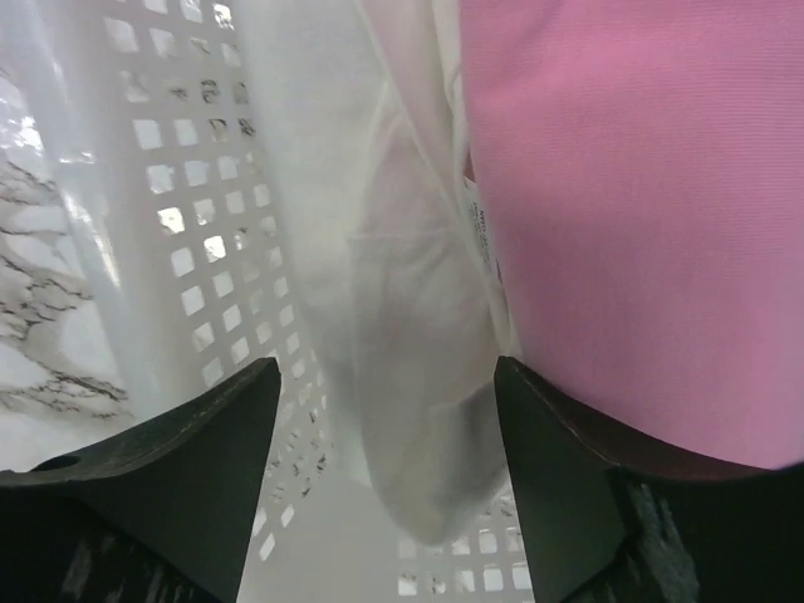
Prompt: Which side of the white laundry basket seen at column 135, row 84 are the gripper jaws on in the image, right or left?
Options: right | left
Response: right

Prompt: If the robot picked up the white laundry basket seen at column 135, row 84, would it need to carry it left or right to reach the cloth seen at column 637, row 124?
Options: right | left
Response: right

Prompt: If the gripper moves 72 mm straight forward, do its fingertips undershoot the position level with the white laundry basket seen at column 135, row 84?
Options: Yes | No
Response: Yes

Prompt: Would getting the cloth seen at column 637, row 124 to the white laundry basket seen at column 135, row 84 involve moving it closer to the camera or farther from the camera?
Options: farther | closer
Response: farther

